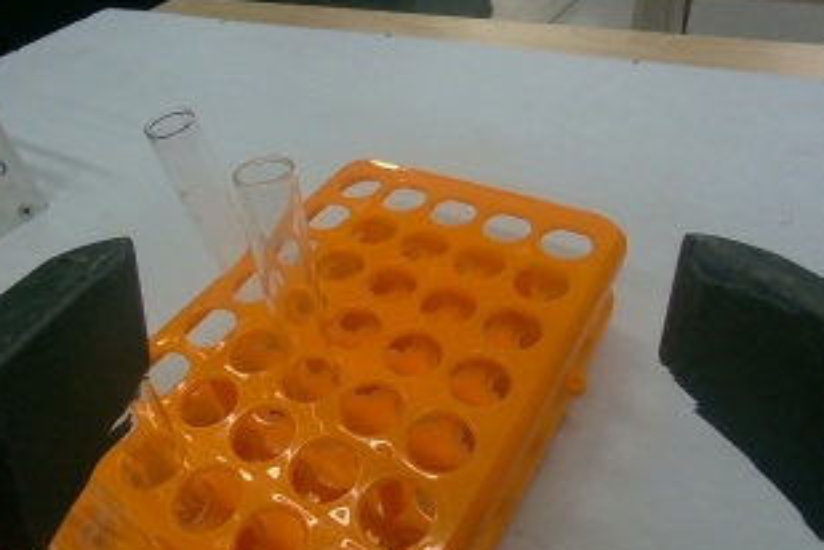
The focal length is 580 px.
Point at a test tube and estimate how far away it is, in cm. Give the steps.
Pixel: (177, 137)
Edges: (181, 199), (220, 180)
Size in pixels = √((220 - 181)² + (199 - 180)²) = 43 px
Actual size ≈ 1.3 cm
Distance from the camera = focal length × actual size / size in pixels = 580 × 1.3 / 43 = 17.5 cm
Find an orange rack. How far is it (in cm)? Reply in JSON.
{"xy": [337, 473], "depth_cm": 15.5}
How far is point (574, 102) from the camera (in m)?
0.370
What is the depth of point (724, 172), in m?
0.297
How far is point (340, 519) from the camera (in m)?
0.143
